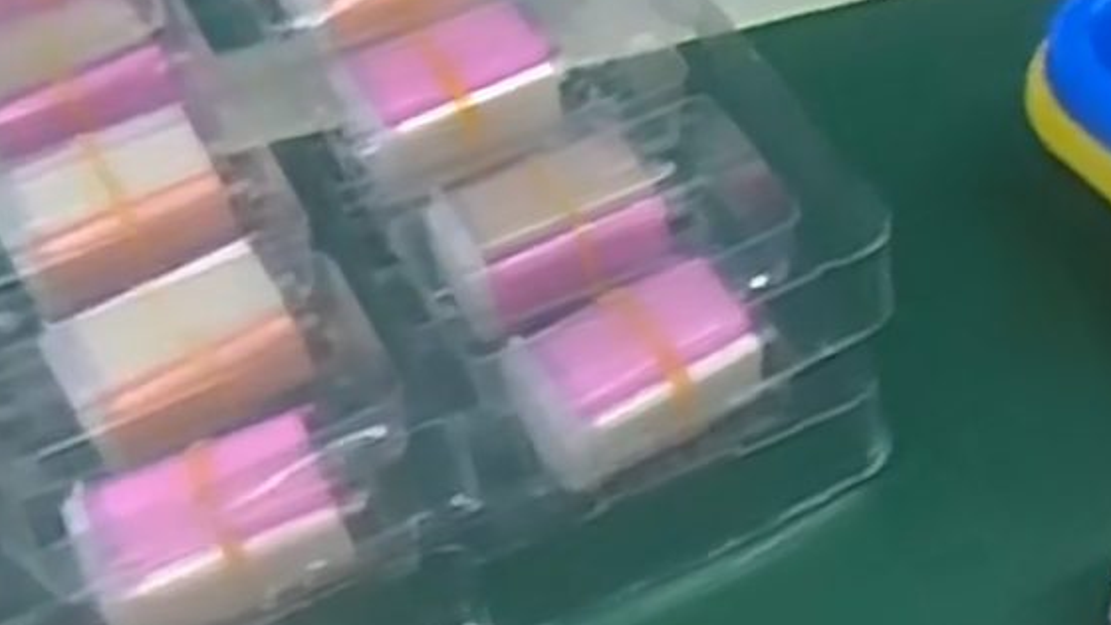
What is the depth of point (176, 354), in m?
0.363
